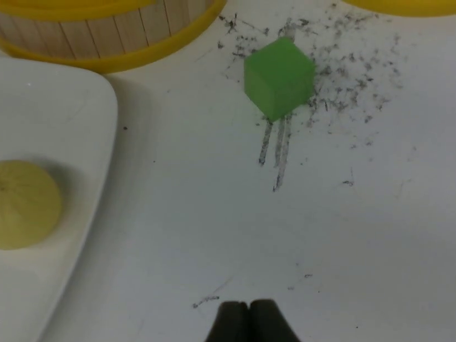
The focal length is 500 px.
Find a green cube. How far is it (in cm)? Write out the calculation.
Location: (278, 67)
Edge pixels: (249, 97), (309, 58)
Apparent span = √((309 − 249)² + (97 − 58)²) = 72 px
Physical span ≈ 4.8 cm
Depth = focal length × physical span / apparent span = 500 × 4.8 / 72 = 33.3 cm
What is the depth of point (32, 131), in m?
0.347
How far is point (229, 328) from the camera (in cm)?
9.9
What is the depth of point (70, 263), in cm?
28.8
